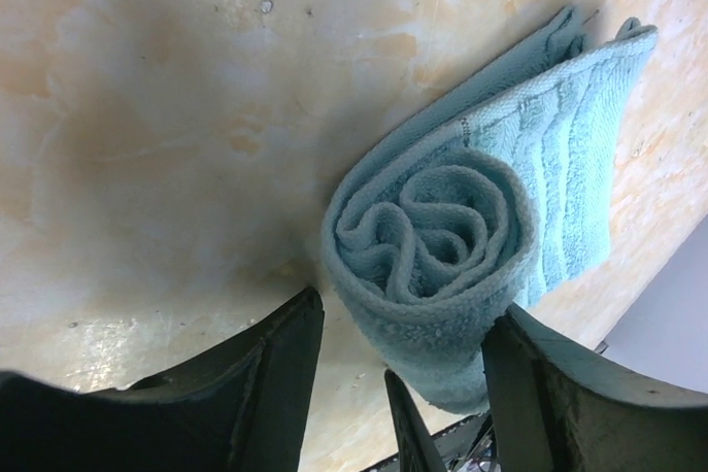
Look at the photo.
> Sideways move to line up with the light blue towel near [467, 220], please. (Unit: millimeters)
Should be 19 millimetres to the right.
